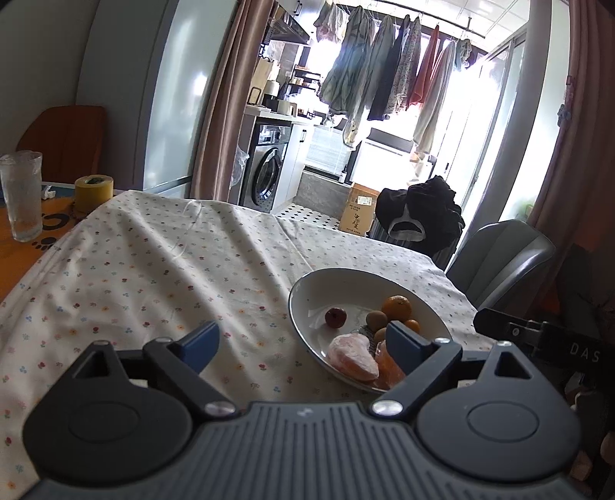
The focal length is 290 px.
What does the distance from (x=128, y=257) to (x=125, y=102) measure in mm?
811

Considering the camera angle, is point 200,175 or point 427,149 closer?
point 200,175

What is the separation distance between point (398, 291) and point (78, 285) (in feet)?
1.364

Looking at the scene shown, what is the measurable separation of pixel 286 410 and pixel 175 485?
0.101 feet

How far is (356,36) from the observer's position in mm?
1677

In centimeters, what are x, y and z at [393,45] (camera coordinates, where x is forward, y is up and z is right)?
(164.8, 159.2, 68.6)

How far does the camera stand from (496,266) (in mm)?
943

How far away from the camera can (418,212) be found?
4.084ft

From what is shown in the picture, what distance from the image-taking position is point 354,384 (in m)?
0.222

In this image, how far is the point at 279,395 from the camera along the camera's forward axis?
23.1cm

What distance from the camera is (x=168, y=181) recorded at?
3.444ft

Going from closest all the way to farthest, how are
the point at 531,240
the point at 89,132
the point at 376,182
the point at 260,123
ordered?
the point at 89,132
the point at 531,240
the point at 260,123
the point at 376,182

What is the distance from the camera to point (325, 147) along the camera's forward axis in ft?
9.132

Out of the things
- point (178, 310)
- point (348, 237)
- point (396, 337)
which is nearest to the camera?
point (396, 337)

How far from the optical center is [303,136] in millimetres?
2413

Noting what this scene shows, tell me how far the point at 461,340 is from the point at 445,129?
2.112 meters

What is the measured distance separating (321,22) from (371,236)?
1767mm

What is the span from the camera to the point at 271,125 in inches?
68.71

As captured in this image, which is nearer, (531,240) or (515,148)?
(531,240)

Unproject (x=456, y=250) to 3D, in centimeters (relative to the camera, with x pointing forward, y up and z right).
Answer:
(129.7, 3.0, 77.4)

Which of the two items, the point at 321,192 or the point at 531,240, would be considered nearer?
the point at 531,240

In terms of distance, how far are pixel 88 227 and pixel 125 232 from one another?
2.54 inches

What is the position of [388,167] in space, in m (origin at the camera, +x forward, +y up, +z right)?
(2.643, 0.875, 0.846)
